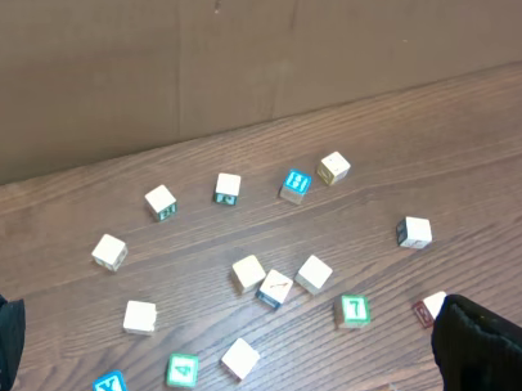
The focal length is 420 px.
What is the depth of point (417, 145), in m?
0.650
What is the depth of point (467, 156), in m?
0.643
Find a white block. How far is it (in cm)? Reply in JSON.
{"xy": [241, 356], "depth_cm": 44.8}
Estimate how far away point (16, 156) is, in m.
0.566
